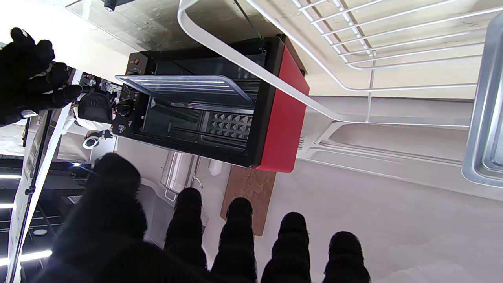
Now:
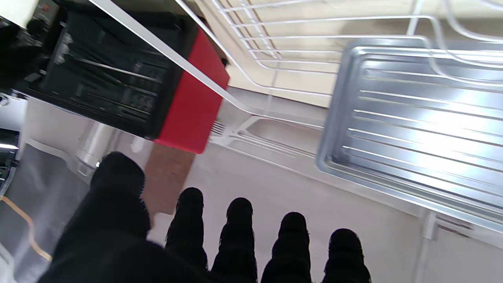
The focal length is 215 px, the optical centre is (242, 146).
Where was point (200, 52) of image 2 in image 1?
[286, 69]
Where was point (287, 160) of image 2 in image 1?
[386, 167]
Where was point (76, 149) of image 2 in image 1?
[161, 177]
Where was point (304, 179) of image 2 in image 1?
[413, 187]
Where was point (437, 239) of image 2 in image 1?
out of view
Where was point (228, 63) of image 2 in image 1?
[306, 73]
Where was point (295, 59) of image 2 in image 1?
[397, 52]
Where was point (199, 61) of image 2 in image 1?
[289, 78]
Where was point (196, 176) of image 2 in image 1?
[280, 194]
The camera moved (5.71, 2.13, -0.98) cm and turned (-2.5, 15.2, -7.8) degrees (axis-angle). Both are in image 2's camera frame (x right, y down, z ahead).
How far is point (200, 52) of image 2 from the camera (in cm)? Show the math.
In image 1: (286, 69)
Lens distortion: small
Corrected for the turn = (286, 69) rotated by (2.5, -15.2, 7.8) degrees = (239, 63)
Parallax in x = 239 − 200 = 39 px
Pixels from centre = 239 − 242 = -3 px
Depth = (focal length × move right − pixels from centre × move ahead) / parallax = (215 × 5.71 − (-3) × (-0.98)) / 39 = (1227.65 − 2.94) / 39 = 1224.71 / 39 = 31.4 cm
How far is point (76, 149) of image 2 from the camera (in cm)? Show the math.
In image 1: (161, 177)
Lens distortion: small
Corrected for the turn = (161, 177) rotated by (2.5, -15.2, 7.8) degrees = (84, 154)
Parallax in x = 84 − 76 = 8 px, too small to triangulate
Depth by eye ≈ 75.1 cm
